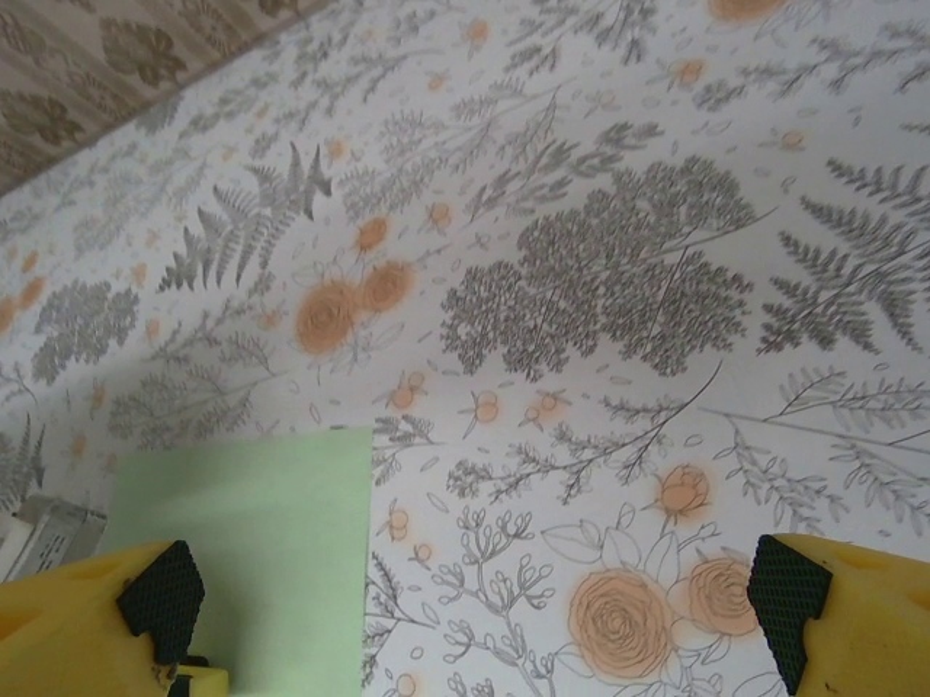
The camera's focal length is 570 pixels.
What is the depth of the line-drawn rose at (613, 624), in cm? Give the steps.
Real span ≈ 3.8 cm
Edge pixels: (570, 624), (670, 624)
Span in the image = 670 − 570 = 100 px
Distance = focal length × real span / span in the image = 570 × 3.8 / 100 = 21.7 cm
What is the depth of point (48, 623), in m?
0.07
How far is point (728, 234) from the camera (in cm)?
24.8
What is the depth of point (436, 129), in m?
0.34
